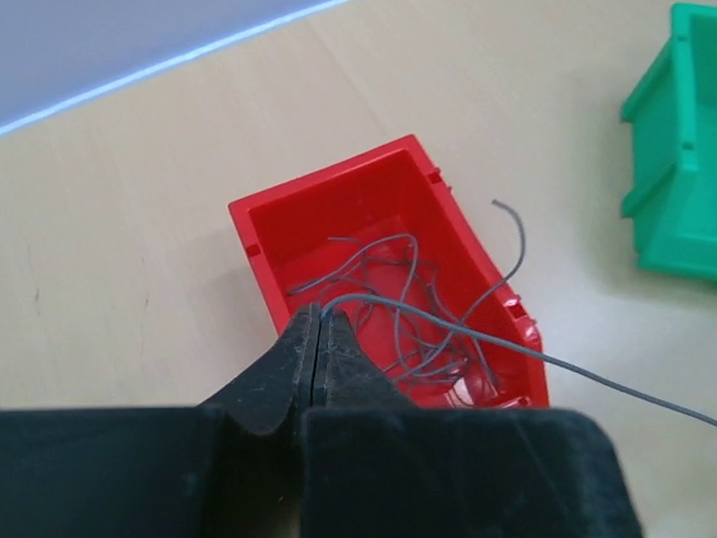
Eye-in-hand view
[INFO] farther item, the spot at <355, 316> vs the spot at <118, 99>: The spot at <118, 99>.
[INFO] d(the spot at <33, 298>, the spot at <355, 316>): 9 inches.
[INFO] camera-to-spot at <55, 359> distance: 13 inches.
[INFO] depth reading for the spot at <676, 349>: 13 inches.
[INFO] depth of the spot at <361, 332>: 13 inches.
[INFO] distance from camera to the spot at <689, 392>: 12 inches.
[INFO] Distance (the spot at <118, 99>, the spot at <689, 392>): 19 inches.
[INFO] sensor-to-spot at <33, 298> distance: 13 inches.
